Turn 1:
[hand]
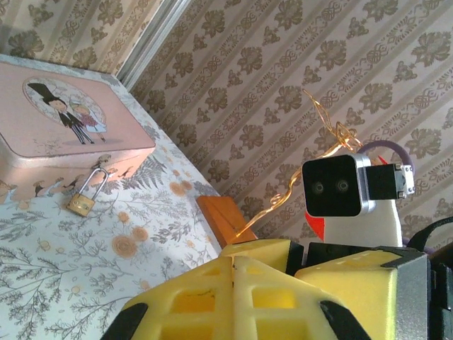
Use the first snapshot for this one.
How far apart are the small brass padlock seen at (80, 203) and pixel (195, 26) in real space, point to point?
roughly 0.566 metres
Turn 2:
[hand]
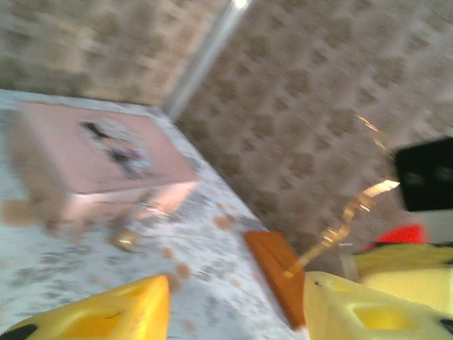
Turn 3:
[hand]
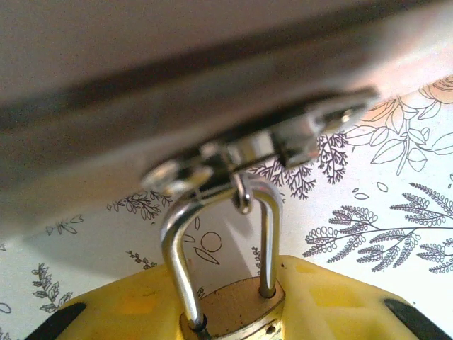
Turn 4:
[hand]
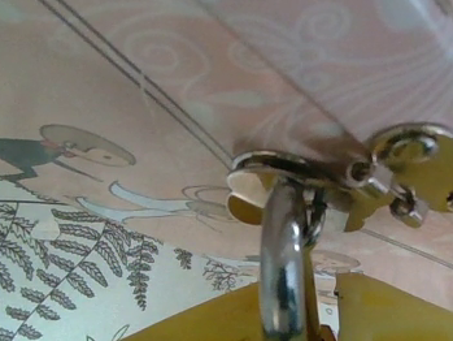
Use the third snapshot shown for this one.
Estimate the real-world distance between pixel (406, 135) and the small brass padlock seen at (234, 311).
roughly 0.098 metres
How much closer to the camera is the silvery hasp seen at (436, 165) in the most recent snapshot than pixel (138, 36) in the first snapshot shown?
0.690 metres
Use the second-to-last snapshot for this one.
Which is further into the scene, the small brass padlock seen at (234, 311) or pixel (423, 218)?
pixel (423, 218)
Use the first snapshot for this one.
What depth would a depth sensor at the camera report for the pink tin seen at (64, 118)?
roughly 0.391 metres
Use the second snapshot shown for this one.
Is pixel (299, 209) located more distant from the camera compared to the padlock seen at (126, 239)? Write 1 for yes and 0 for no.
1
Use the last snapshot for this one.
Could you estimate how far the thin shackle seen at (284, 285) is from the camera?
roughly 0.061 metres
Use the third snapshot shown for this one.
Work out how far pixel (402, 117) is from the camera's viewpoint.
roughly 0.116 metres
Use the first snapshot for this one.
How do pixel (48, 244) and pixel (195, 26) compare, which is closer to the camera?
pixel (48, 244)
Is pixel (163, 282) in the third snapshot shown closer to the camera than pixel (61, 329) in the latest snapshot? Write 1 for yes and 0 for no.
1
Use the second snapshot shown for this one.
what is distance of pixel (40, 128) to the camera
roughly 0.405 metres
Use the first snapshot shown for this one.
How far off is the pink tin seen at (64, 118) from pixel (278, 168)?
roughly 0.494 metres
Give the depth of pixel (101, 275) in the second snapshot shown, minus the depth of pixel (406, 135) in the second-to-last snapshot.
0.283 metres
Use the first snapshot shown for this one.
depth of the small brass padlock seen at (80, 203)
roughly 0.391 metres
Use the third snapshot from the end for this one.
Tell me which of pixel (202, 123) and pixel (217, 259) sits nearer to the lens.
pixel (217, 259)
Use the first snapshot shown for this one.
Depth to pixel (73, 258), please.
roughly 0.350 metres
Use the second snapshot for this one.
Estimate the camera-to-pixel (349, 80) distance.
roughly 0.674 metres
